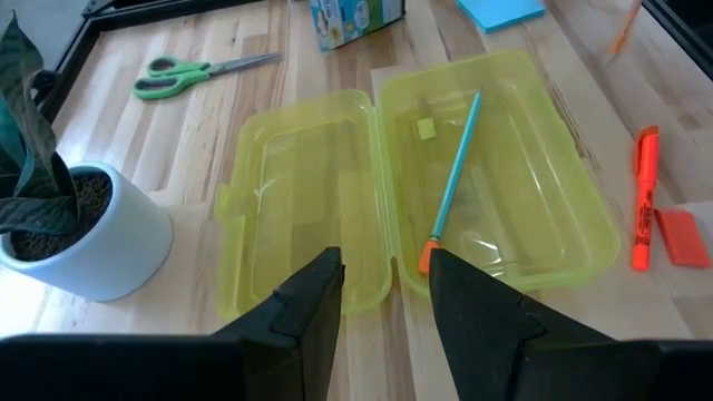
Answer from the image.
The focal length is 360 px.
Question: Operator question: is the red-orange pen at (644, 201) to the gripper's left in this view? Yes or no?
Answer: No.

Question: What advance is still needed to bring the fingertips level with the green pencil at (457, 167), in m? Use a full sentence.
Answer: The approach depth from the fingertips to the green pencil at (457, 167) is about 0.210 meters.

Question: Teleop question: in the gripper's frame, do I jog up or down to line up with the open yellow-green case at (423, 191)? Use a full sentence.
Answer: For pointing at the open yellow-green case at (423, 191), the required vertical shift in gripper coordinates is down.

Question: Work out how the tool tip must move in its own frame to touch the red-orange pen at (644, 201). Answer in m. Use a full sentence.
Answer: The TCP reaches the red-orange pen at (644, 201) after a tool-frame translation of 0.209 meters to the right, 0.037 meters down and 0.164 meters forward.

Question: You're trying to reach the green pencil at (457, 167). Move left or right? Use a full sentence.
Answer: Aligning the TCP with the green pencil at (457, 167) requires a shift to the right.

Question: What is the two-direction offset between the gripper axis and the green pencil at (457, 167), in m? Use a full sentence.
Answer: To center the green pencil at (457, 167) on the tool axis, the gripper moves 0.075 meters to the right and 0.022 meters down.

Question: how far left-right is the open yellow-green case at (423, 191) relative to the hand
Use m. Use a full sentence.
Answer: Measured sideways from the fingers, the position of the open yellow-green case at (423, 191) is 0.046 meters to the right.

